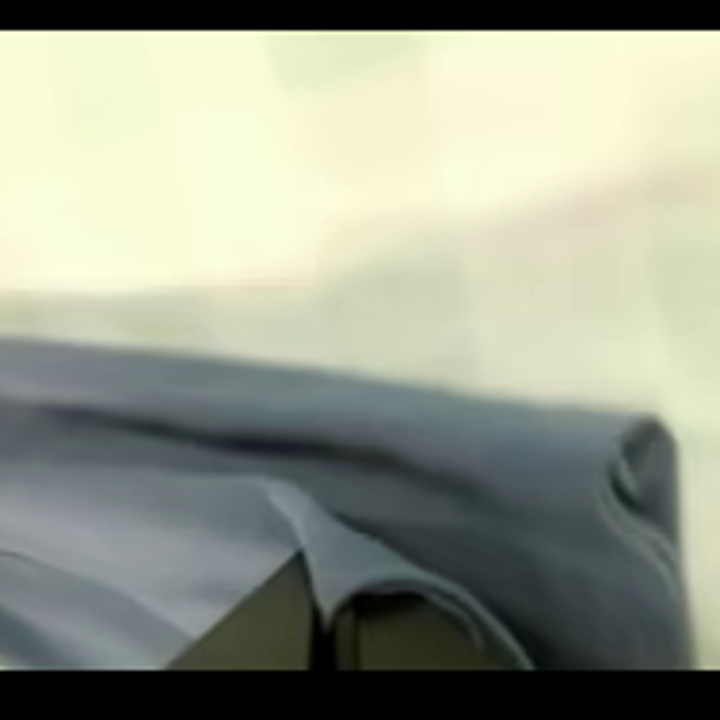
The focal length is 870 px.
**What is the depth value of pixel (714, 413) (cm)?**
approximately 17.1 centimetres

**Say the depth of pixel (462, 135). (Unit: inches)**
approximately 7.1 inches

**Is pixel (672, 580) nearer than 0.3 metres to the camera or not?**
yes

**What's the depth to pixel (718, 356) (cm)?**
approximately 16.6 centimetres

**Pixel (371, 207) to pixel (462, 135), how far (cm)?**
approximately 2.9 centimetres

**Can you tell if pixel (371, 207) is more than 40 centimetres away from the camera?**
no

